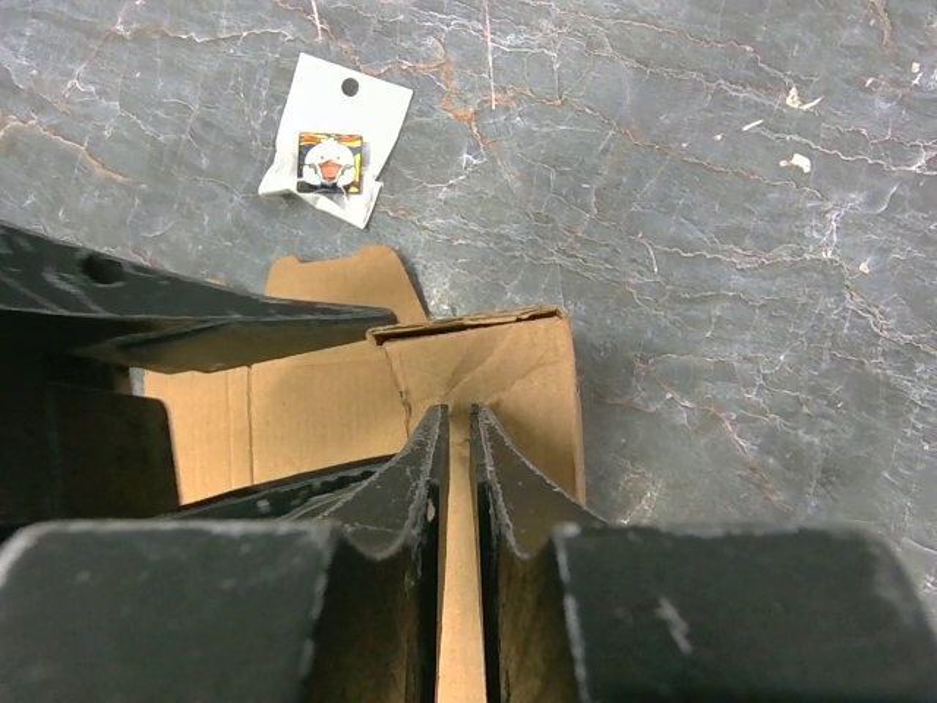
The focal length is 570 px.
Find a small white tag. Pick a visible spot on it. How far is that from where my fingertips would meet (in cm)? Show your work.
Where the fingertips would meet: pixel (457, 422), depth ~ 14.9 cm
Small white tag: pixel (333, 98), depth ~ 24.9 cm
Ahead = object depth - fingertip depth = 24.9 - 14.9 = 10.0 cm
Right of the fingertips ~ -5.6 cm
Down from the fingertips ~ -12.9 cm
Straight-line distance = sqrt(ahead**2 + right**2 + down**2) = sqrt(10.0**2 + (-5.6)**2 + (-12.9)**2) = 17.3 cm
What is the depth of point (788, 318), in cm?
21.4
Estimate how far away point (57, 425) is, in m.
0.133
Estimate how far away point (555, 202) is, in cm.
23.3
